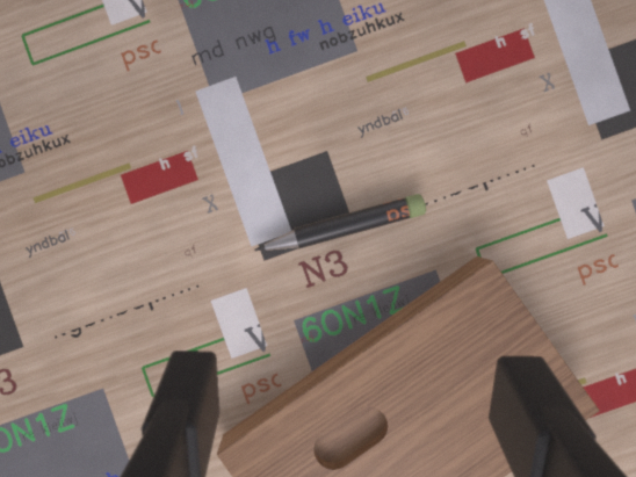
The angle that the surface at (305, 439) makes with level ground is 0 degrees.
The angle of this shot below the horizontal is 86 degrees.
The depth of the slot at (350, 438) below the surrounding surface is 0.008 metres.
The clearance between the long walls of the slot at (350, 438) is 0.020 metres.
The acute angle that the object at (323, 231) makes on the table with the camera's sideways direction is 15 degrees.
